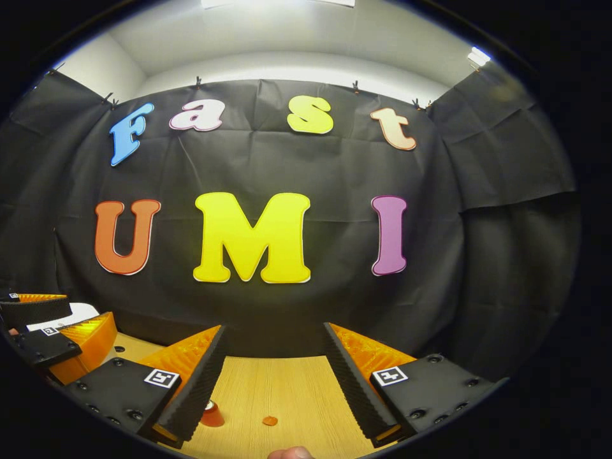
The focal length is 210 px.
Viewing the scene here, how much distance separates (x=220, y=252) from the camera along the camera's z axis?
56.4 cm

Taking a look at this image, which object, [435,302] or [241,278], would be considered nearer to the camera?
[241,278]

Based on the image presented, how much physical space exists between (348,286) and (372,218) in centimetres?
27.5

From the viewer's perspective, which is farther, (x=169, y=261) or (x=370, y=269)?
(x=370, y=269)

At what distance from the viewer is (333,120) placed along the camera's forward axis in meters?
0.796

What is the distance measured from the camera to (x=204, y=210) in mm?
578

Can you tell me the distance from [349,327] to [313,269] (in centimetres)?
29.1

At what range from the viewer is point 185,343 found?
0.311ft

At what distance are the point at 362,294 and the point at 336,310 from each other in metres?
0.107

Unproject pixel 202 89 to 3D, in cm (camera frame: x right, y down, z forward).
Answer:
(-45.2, -77.3, 65.8)

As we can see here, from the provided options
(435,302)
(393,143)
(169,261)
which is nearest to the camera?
(169,261)

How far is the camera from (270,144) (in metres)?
0.687

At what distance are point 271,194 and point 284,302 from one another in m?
0.384

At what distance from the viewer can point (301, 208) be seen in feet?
2.108

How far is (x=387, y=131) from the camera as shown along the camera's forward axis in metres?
0.849

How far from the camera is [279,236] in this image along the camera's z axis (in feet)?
1.993

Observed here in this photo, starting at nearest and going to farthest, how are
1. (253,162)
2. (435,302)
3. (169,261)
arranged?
(169,261) < (253,162) < (435,302)

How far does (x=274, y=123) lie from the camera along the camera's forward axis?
28.06 inches

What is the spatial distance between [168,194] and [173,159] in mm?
157

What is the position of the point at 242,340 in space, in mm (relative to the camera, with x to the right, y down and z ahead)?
(-197, 417, 562)

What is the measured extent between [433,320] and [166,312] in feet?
3.586

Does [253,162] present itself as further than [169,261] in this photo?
Yes

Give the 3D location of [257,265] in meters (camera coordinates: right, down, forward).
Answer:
(-0.142, 0.120, 0.580)
